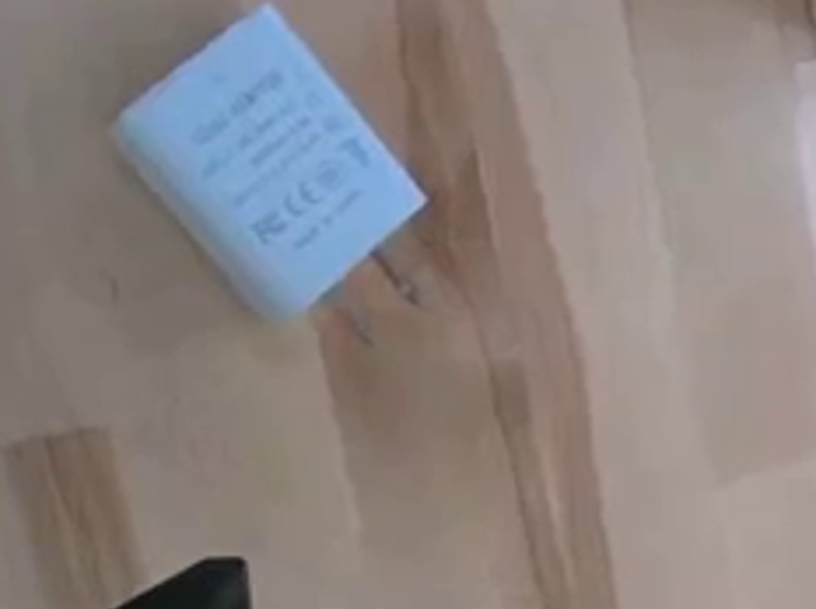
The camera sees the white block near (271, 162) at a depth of 20.4 cm.
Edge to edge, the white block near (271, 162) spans 4.6 cm.
